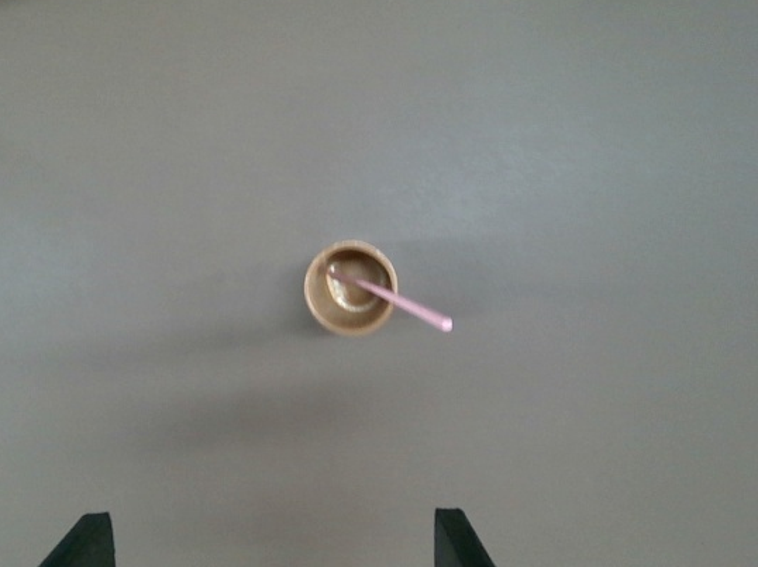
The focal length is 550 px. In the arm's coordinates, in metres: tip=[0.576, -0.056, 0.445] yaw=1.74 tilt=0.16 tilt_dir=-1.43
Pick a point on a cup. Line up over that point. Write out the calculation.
Cup: pixel (350, 311)
Spot straight below the gripper: (360, 330)
Offset right in the picture ≈ -0.009 m
Offset up in the picture ≈ 0.024 m
Picture right, in the arm's axes = (cos(yaw), sin(yaw)) = (cos(1.74), sin(1.74)) = (-0.168, 0.986)
Picture up, in the arm's axes = (-sin(yaw), cos(yaw)) = (-0.986, -0.168)
Move = offset right · picture right + offset up · picture up = -0.009 · (-0.168, 0.986) + 0.024 · (-0.986, -0.168) = (-0.022, -0.013) m
New position = tip + move = (0.576, -0.056) + (-0.022, -0.013) = (0.554, -0.069) m
Length of the move = √((-0.022)² + (-0.013)²) = 0.026 m
Lined up already (within 0.02 m)? 0.026 ≥ 0.02, so no
